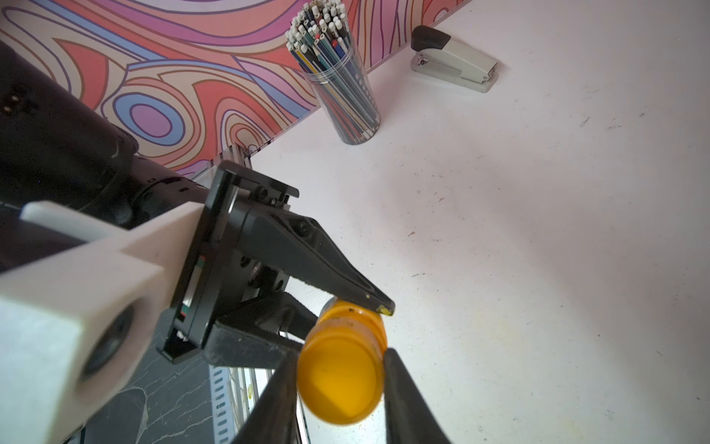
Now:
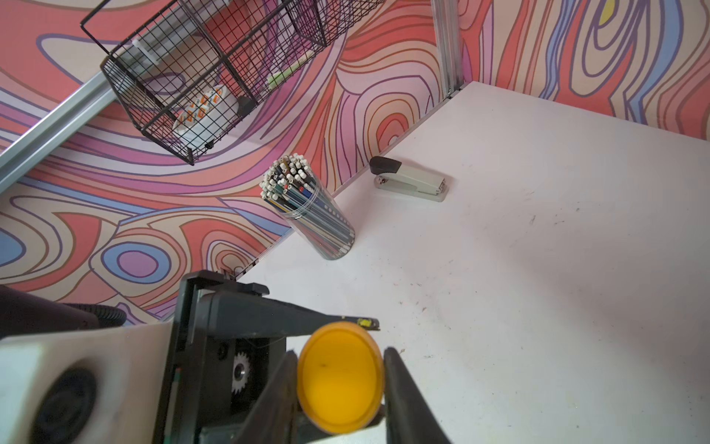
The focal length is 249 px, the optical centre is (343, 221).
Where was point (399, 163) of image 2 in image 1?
[448, 37]
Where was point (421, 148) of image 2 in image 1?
[475, 25]
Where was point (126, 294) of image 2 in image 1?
[143, 153]
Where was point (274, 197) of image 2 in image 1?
[303, 48]
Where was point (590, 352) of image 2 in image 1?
[598, 251]
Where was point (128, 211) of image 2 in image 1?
[137, 54]
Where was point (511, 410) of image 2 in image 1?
[505, 289]
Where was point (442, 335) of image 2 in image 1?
[455, 223]
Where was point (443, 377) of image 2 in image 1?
[448, 257]
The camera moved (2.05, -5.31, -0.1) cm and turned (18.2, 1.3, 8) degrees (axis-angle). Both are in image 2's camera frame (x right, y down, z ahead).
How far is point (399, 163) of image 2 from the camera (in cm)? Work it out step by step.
Same point in image 1: (448, 37)
Lens distortion: small, but non-square pixels can throw off triangulation
Depth ≈ 47.0 cm
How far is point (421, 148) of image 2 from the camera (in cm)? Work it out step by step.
Same point in image 1: (475, 25)
Lens distortion: small, but non-square pixels can throw off triangulation
Depth ≈ 53.8 cm
